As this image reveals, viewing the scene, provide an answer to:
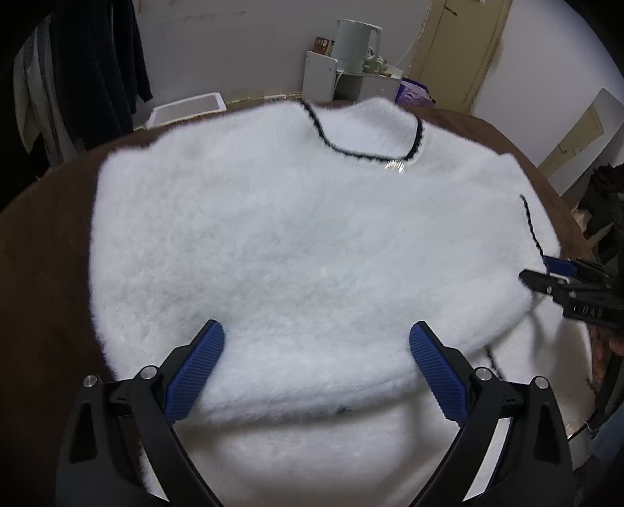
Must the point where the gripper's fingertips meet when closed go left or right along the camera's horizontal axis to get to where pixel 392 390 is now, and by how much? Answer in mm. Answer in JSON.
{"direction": "right", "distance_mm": 40}

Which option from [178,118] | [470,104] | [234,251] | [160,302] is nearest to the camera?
[160,302]

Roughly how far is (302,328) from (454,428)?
116 mm

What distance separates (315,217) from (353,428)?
0.126 m

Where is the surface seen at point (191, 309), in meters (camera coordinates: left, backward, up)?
(0.062, -0.107, -0.026)

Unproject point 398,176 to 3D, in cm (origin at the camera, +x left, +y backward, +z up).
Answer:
(-7.4, -19.3, 7.2)

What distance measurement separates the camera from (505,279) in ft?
0.487

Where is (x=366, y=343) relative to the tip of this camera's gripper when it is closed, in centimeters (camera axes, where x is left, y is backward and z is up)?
(-2.6, 1.9, -0.8)

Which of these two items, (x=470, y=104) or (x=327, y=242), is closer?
(x=327, y=242)

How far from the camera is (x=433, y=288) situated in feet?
0.451

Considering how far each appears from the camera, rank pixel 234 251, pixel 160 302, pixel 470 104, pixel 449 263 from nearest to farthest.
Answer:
pixel 160 302
pixel 234 251
pixel 449 263
pixel 470 104

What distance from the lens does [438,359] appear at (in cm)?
8.1

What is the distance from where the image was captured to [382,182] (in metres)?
0.184

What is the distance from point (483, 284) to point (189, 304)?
19.3 cm

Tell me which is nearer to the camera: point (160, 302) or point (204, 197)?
point (160, 302)

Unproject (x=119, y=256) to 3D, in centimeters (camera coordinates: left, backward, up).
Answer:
(11.7, -10.7, 0.1)

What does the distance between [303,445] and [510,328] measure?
0.557ft

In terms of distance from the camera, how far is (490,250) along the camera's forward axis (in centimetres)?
16.4

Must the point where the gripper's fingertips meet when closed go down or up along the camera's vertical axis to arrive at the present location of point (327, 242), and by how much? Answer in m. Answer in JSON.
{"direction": "up", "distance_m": 0.044}

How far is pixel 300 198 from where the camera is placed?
15.6 centimetres

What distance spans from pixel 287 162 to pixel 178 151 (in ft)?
0.295

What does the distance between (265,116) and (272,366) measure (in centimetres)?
20.1

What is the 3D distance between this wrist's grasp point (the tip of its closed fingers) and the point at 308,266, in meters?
0.030

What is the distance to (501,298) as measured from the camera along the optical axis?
136mm

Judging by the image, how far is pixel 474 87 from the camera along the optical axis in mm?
1358

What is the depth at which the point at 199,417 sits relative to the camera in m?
0.081
